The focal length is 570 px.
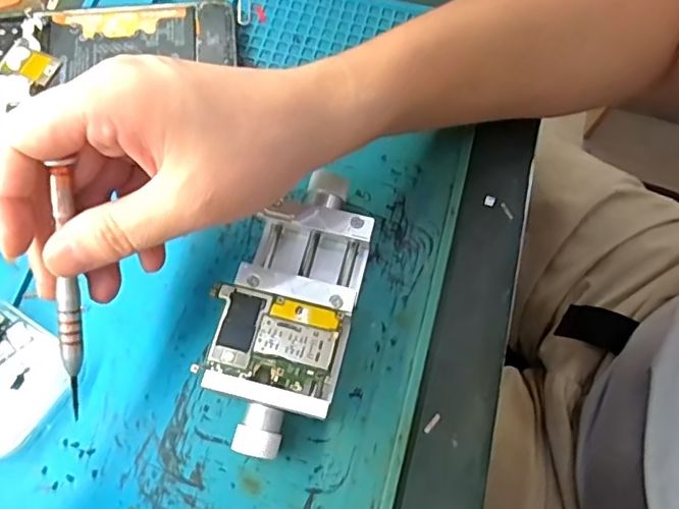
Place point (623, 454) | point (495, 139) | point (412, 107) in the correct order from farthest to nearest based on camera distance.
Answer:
point (623, 454), point (495, 139), point (412, 107)

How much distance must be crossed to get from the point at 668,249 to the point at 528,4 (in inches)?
13.86

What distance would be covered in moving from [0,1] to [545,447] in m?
0.51

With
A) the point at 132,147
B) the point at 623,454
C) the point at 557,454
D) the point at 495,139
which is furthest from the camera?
the point at 557,454

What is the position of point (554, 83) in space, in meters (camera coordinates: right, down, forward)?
(0.106, -0.084, 0.282)

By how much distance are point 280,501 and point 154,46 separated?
258 millimetres

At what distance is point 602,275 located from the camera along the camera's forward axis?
1.724ft

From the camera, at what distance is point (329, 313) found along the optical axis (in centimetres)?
26.4

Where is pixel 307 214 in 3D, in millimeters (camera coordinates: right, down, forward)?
(-16, -20, 278)

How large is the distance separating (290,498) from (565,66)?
24.4 cm

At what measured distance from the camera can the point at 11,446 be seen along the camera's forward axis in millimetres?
274

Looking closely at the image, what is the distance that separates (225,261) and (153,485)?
11.4 cm

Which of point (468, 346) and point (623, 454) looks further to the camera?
point (623, 454)

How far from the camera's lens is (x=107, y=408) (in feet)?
0.92

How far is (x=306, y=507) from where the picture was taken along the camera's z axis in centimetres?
26.6

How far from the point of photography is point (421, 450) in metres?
0.28

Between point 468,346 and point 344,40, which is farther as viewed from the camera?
point 344,40

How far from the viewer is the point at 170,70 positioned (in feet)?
0.68

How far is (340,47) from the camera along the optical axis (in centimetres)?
34.9

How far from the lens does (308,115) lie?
8.76 inches

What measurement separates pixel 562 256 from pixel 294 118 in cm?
42.0

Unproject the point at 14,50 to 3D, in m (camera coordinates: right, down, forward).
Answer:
(-0.187, -0.118, 0.330)

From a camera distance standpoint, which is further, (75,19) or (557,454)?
(557,454)
